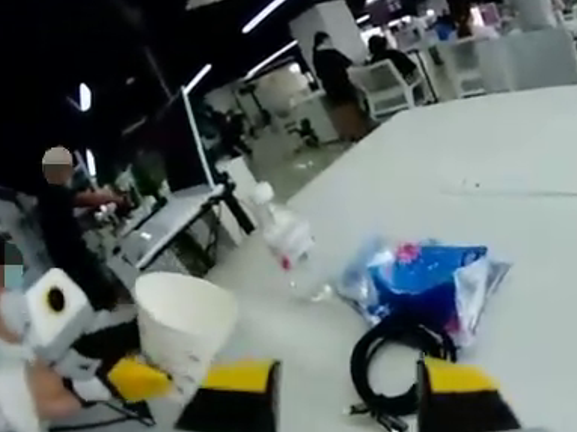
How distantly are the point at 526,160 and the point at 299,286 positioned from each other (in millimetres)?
445

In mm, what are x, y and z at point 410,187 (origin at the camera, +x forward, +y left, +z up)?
(573, -233, 56)

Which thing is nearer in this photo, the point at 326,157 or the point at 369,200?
the point at 369,200

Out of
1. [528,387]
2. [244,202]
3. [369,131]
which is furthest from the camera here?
[369,131]

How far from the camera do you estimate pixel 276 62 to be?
588.2 cm

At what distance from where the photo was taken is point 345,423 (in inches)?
9.75

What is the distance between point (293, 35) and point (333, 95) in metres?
3.324

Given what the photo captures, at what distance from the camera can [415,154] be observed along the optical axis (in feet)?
2.301

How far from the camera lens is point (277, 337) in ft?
1.346

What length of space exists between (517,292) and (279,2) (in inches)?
211.09

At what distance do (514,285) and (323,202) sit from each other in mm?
499

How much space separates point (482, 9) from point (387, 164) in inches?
113.50

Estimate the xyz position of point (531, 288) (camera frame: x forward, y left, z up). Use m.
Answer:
(0.248, -0.246, -0.075)

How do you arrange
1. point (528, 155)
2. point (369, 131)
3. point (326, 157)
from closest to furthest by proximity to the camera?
point (528, 155) < point (369, 131) < point (326, 157)

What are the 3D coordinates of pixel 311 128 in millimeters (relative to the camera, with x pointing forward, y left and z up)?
(4660, -319, 1326)

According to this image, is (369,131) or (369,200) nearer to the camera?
(369,200)

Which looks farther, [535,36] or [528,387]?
[535,36]

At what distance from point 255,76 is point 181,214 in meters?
5.798

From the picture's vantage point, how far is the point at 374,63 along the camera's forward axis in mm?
2630

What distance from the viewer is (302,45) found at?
5.781 metres

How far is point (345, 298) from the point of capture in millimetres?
405

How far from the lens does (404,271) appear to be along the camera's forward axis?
1.085 feet

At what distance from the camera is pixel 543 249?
0.275m
